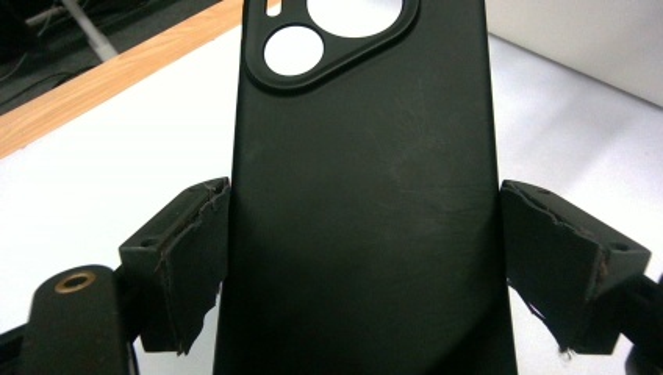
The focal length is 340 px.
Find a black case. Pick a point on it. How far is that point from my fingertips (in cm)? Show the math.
Where the fingertips would meet: pixel (362, 207), depth ~ 11.2 cm
Black case: pixel (365, 285), depth ~ 7.8 cm
Ahead = object depth - fingertip depth = 7.8 - 11.2 = -3.4 cm
Right of the fingertips ~ -0.3 cm
Down from the fingertips ~ 1.6 cm
Straight-line distance = sqrt(ahead**2 + right**2 + down**2) = sqrt((-3.4)**2 + (-0.3)**2 + 1.6**2) = 3.8 cm
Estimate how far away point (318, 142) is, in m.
0.084
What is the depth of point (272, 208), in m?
0.082
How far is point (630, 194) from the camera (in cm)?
22.5
